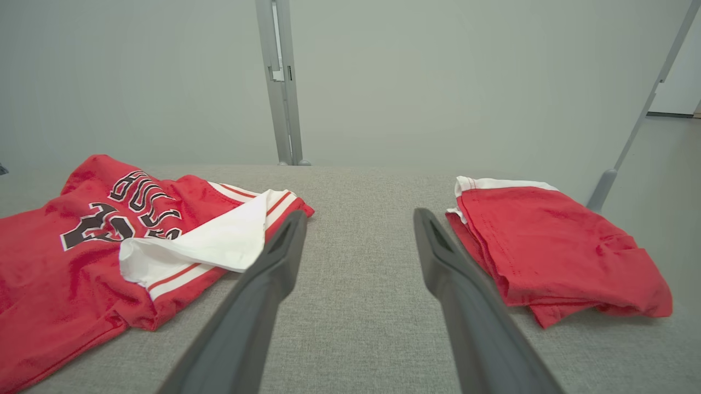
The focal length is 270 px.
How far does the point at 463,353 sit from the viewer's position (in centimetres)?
6.6

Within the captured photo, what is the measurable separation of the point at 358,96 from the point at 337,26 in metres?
0.171

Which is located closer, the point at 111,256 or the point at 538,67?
the point at 111,256

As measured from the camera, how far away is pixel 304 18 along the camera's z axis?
24.96 inches

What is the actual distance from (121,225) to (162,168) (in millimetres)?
244

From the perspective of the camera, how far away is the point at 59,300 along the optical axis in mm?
211

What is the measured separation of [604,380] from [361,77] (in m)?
0.699

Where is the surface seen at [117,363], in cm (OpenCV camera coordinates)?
(-16.9, 12.2, 18.6)

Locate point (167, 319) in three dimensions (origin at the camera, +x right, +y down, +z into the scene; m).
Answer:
(-0.146, 0.098, 0.210)

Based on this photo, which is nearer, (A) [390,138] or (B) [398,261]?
(B) [398,261]

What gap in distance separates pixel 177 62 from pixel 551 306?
883mm

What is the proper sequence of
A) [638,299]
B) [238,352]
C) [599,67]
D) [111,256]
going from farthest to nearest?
[599,67] > [111,256] > [638,299] > [238,352]

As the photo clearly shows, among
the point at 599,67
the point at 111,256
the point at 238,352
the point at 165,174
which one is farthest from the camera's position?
the point at 599,67

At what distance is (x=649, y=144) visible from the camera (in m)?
0.783

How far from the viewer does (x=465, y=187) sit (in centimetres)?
30.7

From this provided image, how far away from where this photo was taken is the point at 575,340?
0.208 metres

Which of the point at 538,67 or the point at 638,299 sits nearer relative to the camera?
the point at 638,299

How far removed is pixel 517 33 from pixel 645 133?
1.770ft

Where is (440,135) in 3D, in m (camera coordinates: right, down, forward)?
(0.256, -0.175, 0.777)

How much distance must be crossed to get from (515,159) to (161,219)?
878 millimetres

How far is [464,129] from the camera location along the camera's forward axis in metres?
0.764

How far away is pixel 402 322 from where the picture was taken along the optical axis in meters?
0.219

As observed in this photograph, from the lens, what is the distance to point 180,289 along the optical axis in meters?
0.218
